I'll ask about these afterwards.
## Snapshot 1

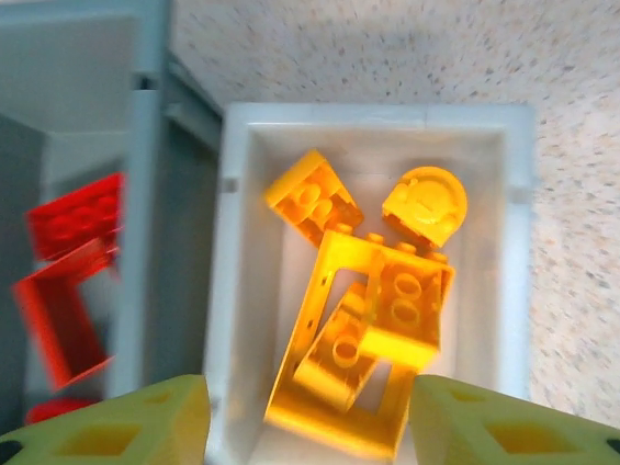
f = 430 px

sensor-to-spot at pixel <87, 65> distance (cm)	18
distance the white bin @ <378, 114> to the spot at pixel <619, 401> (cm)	19
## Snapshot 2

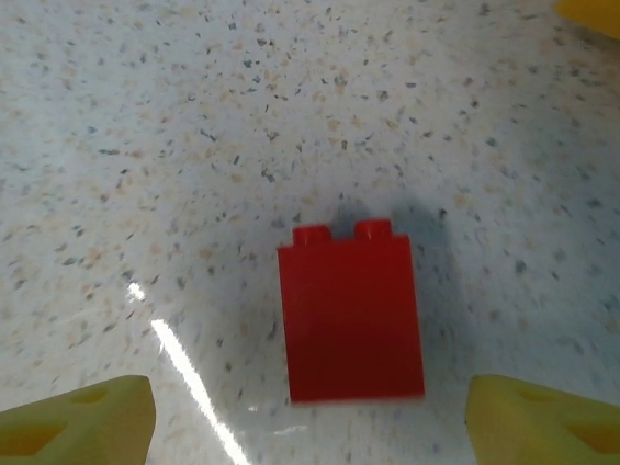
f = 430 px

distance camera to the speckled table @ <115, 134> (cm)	14
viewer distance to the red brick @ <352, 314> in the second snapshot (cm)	10
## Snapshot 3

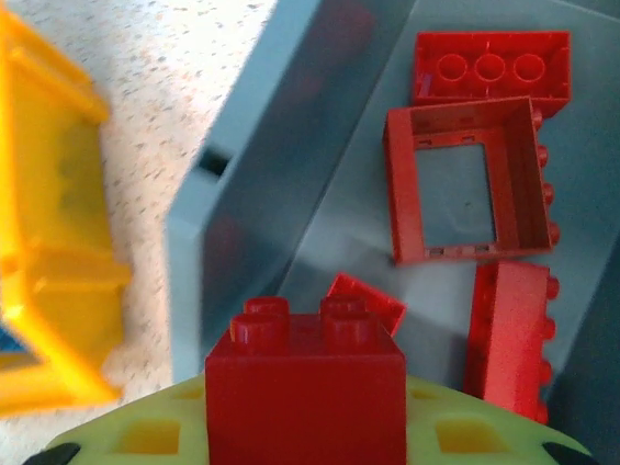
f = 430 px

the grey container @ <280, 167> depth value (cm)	13
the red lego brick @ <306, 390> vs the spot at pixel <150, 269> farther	spot at pixel <150, 269>
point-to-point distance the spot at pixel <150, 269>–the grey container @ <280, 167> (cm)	12
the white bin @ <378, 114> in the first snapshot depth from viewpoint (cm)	17
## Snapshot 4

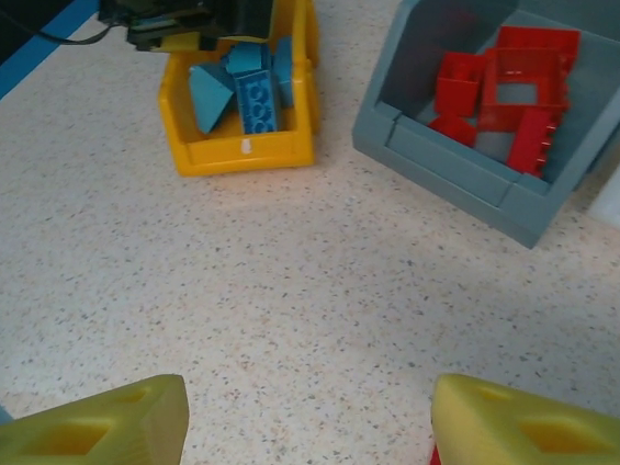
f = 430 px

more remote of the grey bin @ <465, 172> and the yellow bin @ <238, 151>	yellow bin
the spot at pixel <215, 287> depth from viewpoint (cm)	34
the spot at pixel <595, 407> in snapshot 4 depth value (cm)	26
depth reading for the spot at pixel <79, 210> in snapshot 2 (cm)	14
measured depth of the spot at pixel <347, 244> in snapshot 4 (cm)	34
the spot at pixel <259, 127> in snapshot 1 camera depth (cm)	18
